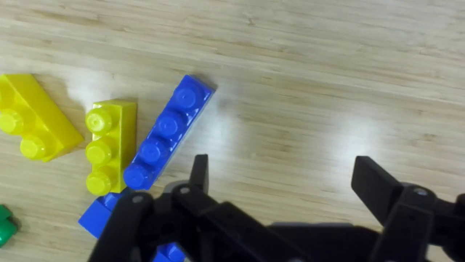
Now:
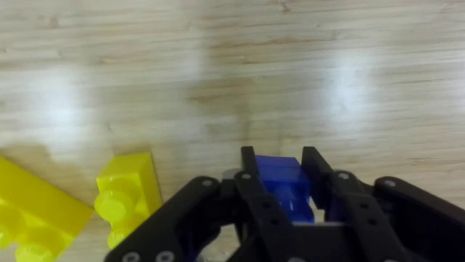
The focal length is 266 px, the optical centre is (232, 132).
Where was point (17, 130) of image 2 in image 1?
[52, 63]
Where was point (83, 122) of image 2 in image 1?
[97, 68]
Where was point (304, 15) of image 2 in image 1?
[263, 29]
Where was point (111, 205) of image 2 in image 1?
[96, 118]
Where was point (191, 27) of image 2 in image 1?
[185, 20]
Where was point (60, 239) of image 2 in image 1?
[54, 142]
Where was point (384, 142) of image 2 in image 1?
[310, 138]
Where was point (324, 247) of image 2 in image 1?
on the gripper
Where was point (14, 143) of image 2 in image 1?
[47, 72]
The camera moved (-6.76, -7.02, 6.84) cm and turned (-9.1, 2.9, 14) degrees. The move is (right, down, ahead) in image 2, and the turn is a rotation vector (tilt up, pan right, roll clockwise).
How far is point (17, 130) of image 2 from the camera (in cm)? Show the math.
Same point in image 1: (52, 63)
Lens distortion: small
Corrected for the turn = (52, 63) rotated by (9.1, -2.9, -14) degrees = (5, 65)
Parallax in y = 65 - 130 = -65 px
Pixels from centre = 65 - 132 = -67 px
Depth = (focal length * move down - pixels from centre * move ahead) / parallax = (266 * (-7.02) - (-67) * 6.84) / (-65) = (-1867.32 - (-458.28)) / (-65) = -1409.04 / (-65) = 21.7 cm
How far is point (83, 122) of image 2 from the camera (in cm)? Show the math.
Same point in image 1: (97, 68)
Lens distortion: small
Corrected for the turn = (97, 68) rotated by (9.1, -2.9, -14) degrees = (56, 59)
Parallax in y = 59 - 122 = -63 px
Pixels from centre = 59 - 132 = -73 px
Depth = (focal length * move down - pixels from centre * move ahead) / parallax = (266 * (-7.02) - (-73) * 6.84) / (-63) = (-1867.32 - (-499.32)) / (-63) = -1368 / (-63) = 21.7 cm
